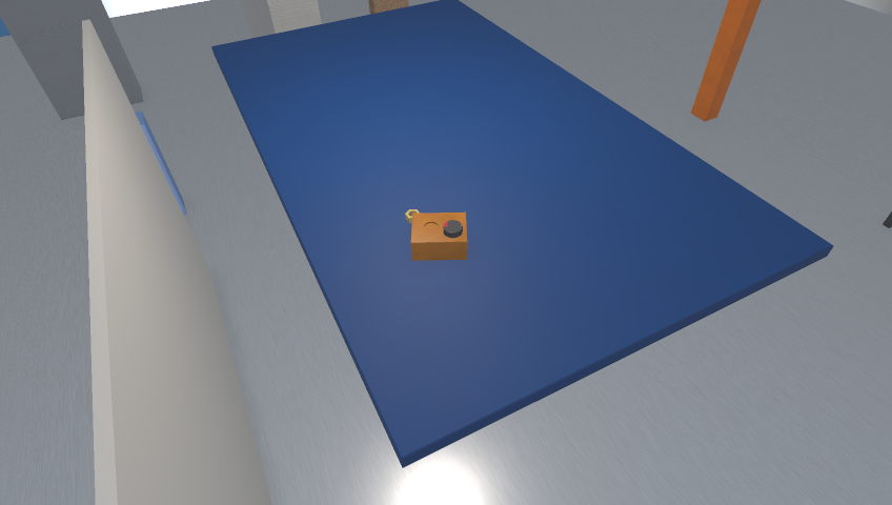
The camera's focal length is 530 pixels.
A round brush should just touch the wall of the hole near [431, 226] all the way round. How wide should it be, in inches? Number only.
1.0
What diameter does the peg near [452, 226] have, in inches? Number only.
1.4
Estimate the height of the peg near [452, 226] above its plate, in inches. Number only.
0.5
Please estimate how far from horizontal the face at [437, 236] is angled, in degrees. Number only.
2
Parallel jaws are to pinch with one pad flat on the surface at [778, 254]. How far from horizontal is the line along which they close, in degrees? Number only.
90
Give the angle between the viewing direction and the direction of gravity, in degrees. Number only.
46
